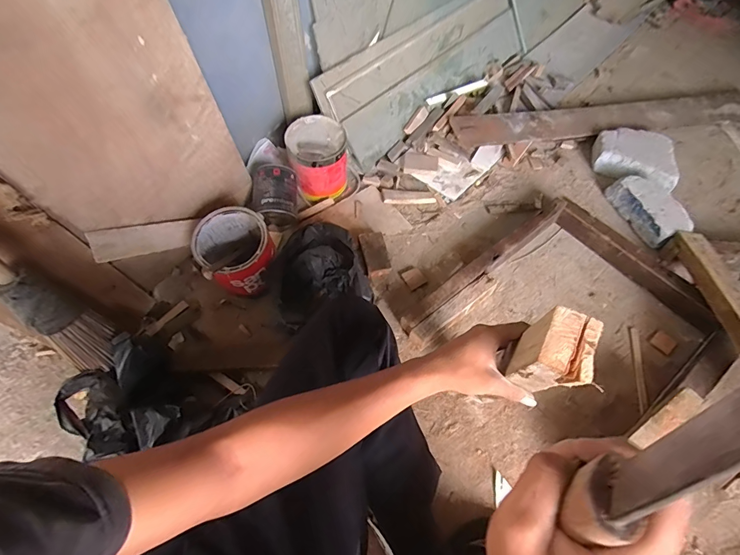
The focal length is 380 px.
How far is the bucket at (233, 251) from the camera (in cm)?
83.3
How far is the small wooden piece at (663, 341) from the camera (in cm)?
83.6
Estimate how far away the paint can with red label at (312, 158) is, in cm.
100.5
